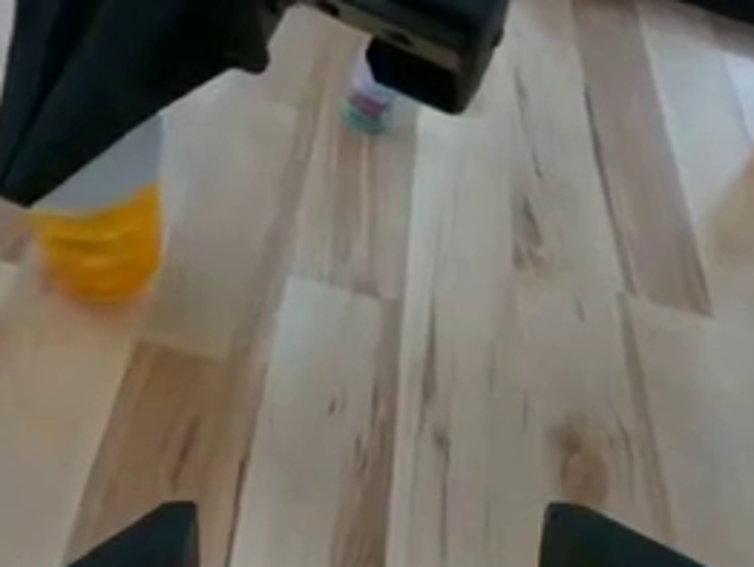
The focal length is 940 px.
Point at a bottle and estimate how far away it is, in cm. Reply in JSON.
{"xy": [96, 220], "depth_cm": 28.9}
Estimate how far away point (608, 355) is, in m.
0.360
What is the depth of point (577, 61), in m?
0.510
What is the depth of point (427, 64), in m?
0.253
